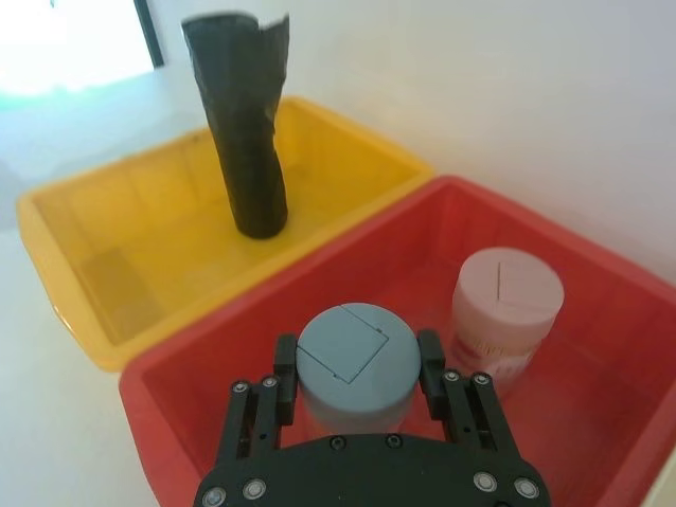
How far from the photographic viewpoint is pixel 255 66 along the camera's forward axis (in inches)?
9.60

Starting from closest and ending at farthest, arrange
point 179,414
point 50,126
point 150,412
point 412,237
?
point 150,412, point 179,414, point 412,237, point 50,126

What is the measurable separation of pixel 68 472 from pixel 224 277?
0.150 m

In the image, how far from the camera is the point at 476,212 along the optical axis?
0.939 feet

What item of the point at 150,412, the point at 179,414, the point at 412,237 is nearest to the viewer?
the point at 150,412

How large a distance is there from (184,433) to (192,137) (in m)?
0.236

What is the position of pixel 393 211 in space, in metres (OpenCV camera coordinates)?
(0.036, -0.027, 0.267)

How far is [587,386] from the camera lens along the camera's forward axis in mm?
247

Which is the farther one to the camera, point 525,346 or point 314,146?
point 314,146

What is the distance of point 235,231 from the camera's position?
1.152 ft

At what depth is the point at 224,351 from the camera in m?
0.219

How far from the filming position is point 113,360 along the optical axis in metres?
0.192

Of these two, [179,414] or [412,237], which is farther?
[412,237]

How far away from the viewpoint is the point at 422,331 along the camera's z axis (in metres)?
0.169

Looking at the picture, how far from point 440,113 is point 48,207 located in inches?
12.47

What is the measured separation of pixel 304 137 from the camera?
395 mm

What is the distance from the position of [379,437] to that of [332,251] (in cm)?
13.7

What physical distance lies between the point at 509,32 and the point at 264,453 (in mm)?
308

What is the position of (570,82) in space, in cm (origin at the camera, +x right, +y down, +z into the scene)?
(15.6, -11.5, 27.6)

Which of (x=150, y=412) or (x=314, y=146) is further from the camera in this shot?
(x=314, y=146)

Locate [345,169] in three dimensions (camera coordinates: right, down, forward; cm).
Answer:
(0.7, -7.5, 37.1)

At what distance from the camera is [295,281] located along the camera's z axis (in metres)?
0.229

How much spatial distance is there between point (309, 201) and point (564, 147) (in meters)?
0.207
